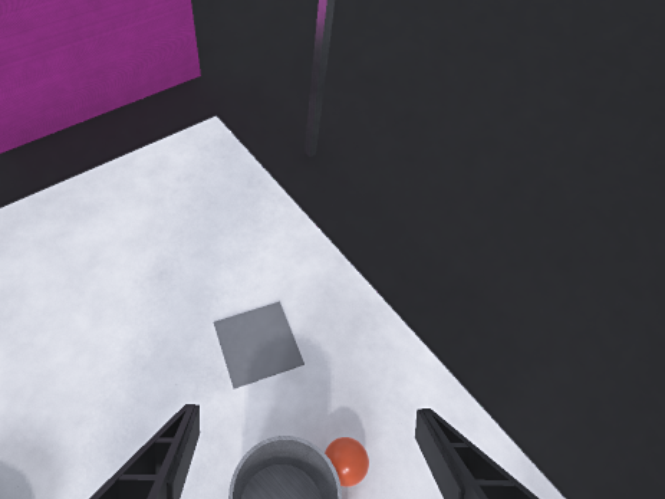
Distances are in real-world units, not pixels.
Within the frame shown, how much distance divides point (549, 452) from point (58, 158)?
1.945 meters

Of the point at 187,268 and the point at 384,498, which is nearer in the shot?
the point at 384,498

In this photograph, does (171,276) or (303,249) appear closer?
(171,276)

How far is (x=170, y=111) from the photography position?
1968 millimetres

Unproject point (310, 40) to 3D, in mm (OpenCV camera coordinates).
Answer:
(-112, -1039, 2353)

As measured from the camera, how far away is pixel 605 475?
1.371 meters

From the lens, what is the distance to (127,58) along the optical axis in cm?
181.3

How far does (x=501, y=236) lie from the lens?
1.796 meters

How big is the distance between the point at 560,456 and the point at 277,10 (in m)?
2.326

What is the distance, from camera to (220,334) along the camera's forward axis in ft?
1.711

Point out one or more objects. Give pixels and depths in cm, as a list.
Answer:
- tile (257,344): 52.1 cm
- ball (348,460): 43.0 cm

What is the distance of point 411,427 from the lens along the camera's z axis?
0.496 meters

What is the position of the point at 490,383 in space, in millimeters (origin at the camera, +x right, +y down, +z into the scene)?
(470, 402, 1475)

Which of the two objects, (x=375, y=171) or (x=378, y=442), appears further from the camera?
(x=375, y=171)

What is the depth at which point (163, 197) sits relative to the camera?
24.42 inches

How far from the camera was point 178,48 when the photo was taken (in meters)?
1.937

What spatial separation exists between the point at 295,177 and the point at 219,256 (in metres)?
1.293

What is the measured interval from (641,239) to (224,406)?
1.875m
